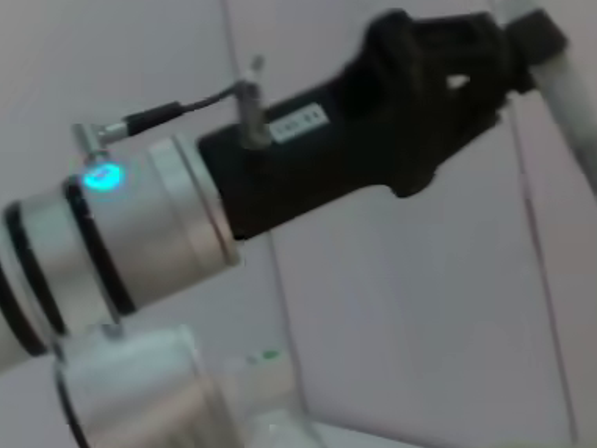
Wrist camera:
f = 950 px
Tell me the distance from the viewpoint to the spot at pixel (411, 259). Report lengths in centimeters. 81.1 centimeters
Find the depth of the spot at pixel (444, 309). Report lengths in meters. 0.786 meters
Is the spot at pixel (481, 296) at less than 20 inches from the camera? no
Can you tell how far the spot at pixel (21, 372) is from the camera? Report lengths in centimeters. 88.9 centimeters
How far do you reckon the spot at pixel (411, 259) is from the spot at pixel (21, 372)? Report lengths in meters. 0.381 meters
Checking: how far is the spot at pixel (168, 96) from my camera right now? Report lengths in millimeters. 971 millimeters
